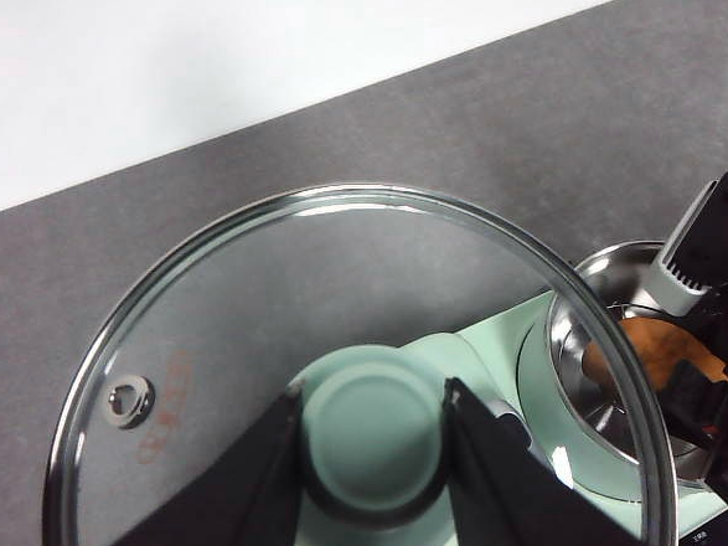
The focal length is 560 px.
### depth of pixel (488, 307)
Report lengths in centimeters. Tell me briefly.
Approximately 51.2 cm.

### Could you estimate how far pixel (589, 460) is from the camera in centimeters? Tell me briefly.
Close to 34.9 cm.

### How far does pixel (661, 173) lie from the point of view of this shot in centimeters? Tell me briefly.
Roughly 58.0 cm from the viewpoint.

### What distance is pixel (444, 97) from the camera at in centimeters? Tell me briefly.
The camera is 62.6 cm from pixel (444, 97).

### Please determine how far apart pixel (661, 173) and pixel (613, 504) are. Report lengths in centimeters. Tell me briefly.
My estimate is 36.3 cm.

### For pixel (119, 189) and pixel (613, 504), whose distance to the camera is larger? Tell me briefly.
That's pixel (119, 189).

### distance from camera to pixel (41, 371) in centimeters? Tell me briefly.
About 48.0 cm from the camera.

